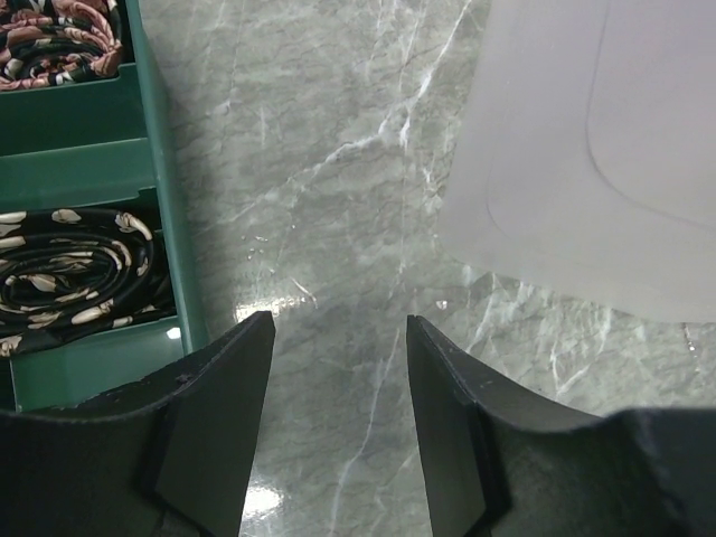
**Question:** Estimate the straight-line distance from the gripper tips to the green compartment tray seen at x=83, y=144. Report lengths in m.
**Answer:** 0.220

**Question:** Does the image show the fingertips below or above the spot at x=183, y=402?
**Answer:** above

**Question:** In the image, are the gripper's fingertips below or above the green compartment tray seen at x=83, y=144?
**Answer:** below

